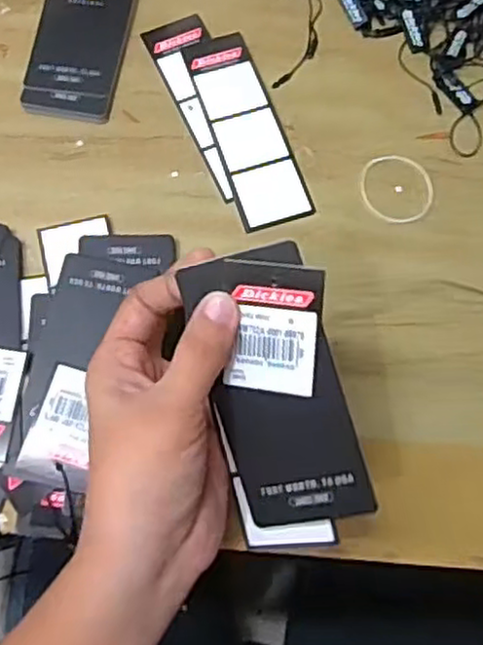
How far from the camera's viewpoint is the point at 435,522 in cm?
33.9

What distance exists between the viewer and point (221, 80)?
380 mm

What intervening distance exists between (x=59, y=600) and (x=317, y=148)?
0.251 m

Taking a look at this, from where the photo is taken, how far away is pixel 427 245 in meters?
0.370

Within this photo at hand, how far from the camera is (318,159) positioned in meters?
0.377

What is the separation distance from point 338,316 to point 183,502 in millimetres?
140

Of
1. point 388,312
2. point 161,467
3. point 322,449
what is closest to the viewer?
point 161,467

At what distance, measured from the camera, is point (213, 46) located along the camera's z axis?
38.8 cm

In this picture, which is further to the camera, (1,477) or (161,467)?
(1,477)

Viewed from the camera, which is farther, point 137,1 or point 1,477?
point 137,1

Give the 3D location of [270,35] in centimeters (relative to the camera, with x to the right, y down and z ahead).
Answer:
(1.7, -16.9, 39.3)

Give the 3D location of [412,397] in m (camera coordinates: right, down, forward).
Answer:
(0.079, 0.033, 0.354)

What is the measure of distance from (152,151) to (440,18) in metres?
0.187

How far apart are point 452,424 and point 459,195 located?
118mm

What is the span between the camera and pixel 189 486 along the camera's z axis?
25.5 centimetres

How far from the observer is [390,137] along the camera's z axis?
0.384 metres

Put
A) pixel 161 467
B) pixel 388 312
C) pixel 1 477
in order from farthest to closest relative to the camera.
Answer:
pixel 388 312 → pixel 1 477 → pixel 161 467

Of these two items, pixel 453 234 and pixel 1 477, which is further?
pixel 453 234

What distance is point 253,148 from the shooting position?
1.223 feet

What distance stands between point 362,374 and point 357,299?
0.037 meters

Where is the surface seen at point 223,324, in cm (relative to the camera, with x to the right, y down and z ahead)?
(-0.8, 0.0, 26.7)

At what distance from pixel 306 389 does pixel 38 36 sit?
10.27 inches

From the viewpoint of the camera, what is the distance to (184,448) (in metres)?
0.253
